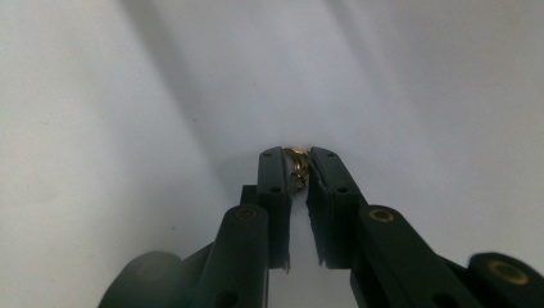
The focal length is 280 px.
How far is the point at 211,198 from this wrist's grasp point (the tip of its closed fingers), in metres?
0.035

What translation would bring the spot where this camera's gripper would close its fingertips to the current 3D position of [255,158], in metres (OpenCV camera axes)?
(-0.015, -0.005, -0.002)

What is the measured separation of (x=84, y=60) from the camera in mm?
110

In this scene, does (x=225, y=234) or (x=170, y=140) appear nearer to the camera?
(x=225, y=234)

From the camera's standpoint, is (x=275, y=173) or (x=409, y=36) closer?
(x=275, y=173)

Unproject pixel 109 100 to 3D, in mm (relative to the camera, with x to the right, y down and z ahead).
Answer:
(-65, -21, 111)

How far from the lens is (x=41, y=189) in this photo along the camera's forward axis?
11.6 centimetres

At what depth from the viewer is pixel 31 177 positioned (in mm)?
115

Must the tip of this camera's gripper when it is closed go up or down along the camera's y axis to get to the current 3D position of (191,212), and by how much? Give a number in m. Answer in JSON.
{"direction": "down", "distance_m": 0.017}

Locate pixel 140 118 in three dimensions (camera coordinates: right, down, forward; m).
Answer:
(-0.052, -0.014, 0.111)

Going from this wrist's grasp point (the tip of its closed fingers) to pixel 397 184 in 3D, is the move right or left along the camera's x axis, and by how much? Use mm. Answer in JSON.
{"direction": "right", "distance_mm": 40}

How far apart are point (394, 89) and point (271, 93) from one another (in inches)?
1.84

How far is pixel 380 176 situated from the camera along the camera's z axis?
0.109m

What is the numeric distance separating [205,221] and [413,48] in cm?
10.5

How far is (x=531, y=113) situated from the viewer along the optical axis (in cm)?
10.4

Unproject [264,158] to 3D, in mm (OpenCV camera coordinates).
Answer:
(-2, 2, 88)

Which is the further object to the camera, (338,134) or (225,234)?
(338,134)

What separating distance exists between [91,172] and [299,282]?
0.097 metres

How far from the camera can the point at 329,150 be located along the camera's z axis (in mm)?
106

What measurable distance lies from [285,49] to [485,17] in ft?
0.242

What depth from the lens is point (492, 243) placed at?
0.110 meters

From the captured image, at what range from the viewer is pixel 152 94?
0.110 meters

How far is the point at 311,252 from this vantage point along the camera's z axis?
113mm
